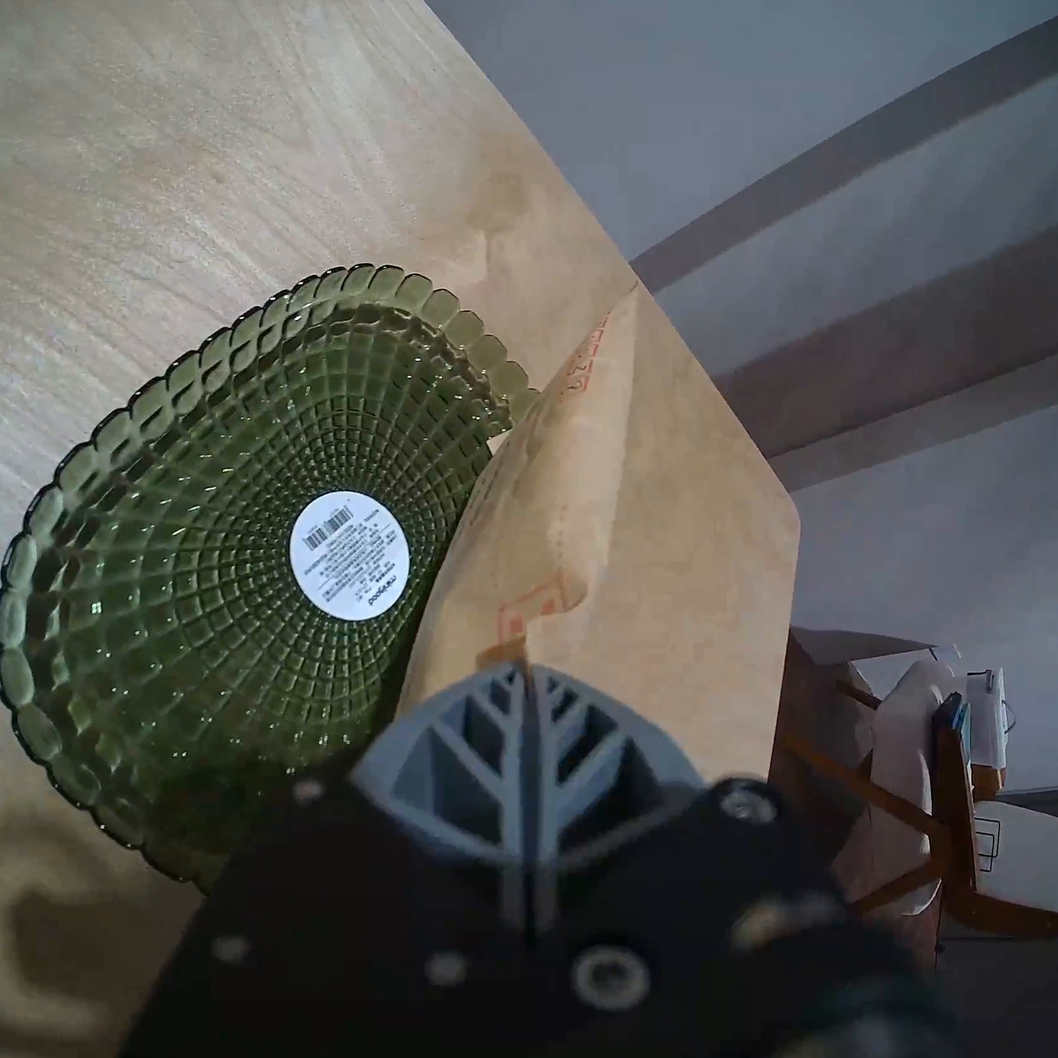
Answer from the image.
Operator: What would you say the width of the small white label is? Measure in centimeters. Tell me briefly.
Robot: About 4.1 centimeters across.
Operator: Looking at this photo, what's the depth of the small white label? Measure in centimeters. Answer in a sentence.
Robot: I'd estimate 21.0 centimeters.
